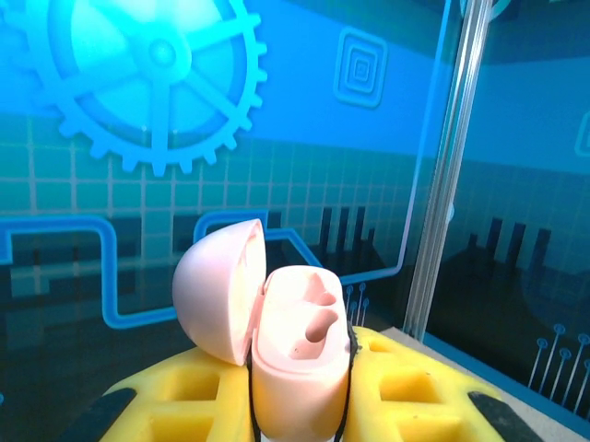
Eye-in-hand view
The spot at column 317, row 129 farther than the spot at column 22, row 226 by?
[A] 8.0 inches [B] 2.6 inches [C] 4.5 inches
[A]
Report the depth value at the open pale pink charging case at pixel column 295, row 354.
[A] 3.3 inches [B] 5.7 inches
[A]
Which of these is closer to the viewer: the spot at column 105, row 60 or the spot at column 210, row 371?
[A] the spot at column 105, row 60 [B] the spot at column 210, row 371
[B]
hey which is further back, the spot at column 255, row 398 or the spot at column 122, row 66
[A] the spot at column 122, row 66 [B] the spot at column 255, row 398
[A]
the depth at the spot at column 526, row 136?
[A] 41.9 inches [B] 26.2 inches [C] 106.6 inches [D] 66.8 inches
[B]
